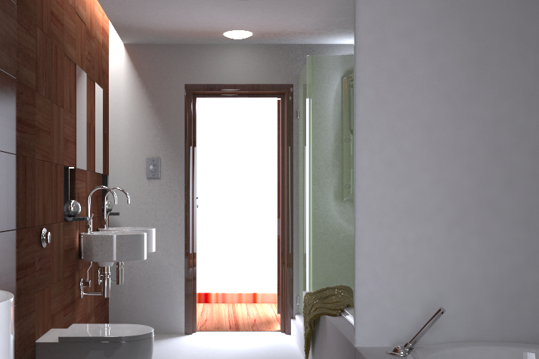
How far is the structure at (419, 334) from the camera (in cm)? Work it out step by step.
Opposite edges: (392, 355), (445, 310)
Actual size ≈ 28.0 cm
Size in the image = sqrt((445 - 392)^2 + (355 - 310)^2) = 70 px
Focal length ≈ 670 px
Distance = focal length * actual size / size in the image = 670 * 28.0 / 70 = 268.0 cm
